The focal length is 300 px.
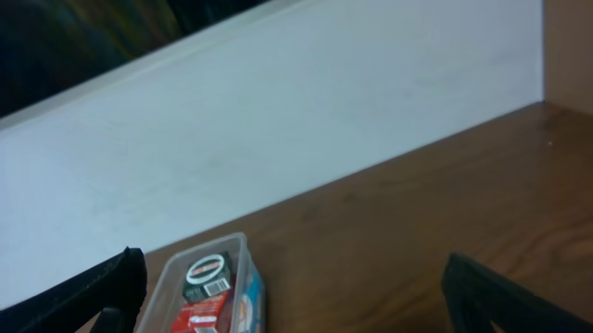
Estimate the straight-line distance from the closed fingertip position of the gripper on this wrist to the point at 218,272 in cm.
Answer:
34.6

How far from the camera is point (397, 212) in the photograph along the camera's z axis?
512mm

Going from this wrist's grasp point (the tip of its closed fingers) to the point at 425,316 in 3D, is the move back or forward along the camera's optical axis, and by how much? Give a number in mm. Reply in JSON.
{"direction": "forward", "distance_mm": 250}

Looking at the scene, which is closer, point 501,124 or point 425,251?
point 425,251

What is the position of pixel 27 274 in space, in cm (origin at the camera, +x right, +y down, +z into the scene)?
(-60.9, 24.9, 68.0)

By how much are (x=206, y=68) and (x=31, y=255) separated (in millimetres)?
579

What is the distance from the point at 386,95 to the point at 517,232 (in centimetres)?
32.4

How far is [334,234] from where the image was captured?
520 mm

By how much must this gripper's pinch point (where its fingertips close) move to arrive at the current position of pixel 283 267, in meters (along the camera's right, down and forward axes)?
(-0.016, 0.135, 0.402)

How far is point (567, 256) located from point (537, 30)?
46.2cm

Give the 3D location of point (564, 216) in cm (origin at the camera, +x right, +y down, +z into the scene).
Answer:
(35.4, 6.8, 38.9)

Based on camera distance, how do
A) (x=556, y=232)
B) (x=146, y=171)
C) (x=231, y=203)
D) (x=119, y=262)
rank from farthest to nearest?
(x=231, y=203), (x=146, y=171), (x=556, y=232), (x=119, y=262)

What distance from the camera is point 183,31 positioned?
611 mm

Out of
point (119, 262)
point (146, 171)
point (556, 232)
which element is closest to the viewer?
point (119, 262)

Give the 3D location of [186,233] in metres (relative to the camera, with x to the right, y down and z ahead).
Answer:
(-0.239, 0.153, 0.670)

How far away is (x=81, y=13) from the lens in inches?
22.95

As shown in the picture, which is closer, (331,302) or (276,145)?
(331,302)

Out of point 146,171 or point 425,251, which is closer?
point 425,251

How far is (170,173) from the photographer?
0.603 metres

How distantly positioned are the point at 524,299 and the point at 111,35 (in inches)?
29.10

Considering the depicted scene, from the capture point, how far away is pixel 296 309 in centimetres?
41.8

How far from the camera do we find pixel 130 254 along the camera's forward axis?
88 mm

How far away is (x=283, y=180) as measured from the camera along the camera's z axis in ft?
2.110

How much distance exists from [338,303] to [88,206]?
54.2 centimetres

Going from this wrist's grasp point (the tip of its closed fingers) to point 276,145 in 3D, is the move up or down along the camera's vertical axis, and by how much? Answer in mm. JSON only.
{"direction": "up", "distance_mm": 74}

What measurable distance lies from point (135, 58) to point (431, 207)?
591 mm

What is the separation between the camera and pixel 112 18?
1.935ft
